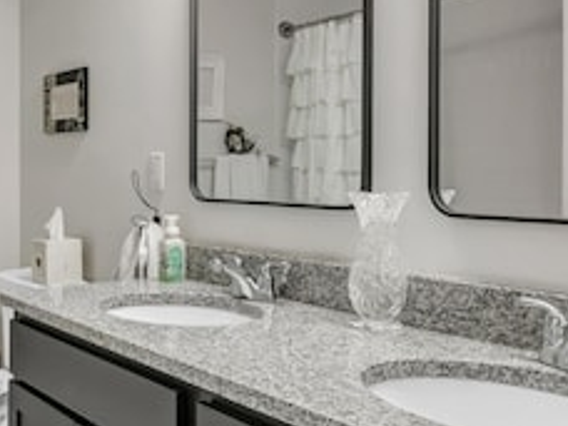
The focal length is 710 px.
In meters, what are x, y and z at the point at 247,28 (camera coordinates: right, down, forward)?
(-0.11, -0.49, 1.95)

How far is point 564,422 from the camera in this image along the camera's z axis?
1113mm

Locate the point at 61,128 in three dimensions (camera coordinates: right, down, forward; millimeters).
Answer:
(-862, -326, 2642)

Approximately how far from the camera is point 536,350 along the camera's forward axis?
1308mm

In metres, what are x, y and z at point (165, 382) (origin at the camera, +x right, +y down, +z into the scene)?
(-0.20, 0.29, 1.18)

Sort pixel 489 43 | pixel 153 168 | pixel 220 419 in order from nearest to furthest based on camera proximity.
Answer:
1. pixel 220 419
2. pixel 489 43
3. pixel 153 168

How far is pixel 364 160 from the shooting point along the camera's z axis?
165 centimetres

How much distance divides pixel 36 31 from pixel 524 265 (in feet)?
7.21

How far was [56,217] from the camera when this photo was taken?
2358mm

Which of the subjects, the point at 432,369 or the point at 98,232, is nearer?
the point at 432,369

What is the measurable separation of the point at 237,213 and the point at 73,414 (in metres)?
0.77

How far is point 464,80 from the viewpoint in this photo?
147 centimetres

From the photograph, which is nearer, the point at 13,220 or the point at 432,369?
the point at 432,369

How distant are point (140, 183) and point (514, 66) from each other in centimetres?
127

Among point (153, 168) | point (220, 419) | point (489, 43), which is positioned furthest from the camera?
point (153, 168)

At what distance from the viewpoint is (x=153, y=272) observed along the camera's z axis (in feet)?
6.70

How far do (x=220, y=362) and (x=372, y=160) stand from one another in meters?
0.71

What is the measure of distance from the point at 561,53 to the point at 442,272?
456mm

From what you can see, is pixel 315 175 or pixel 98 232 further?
pixel 98 232

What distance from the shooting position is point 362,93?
65.5 inches

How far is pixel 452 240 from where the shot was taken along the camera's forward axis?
1504 millimetres

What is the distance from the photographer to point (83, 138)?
2.56 m

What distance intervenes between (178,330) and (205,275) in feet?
2.19
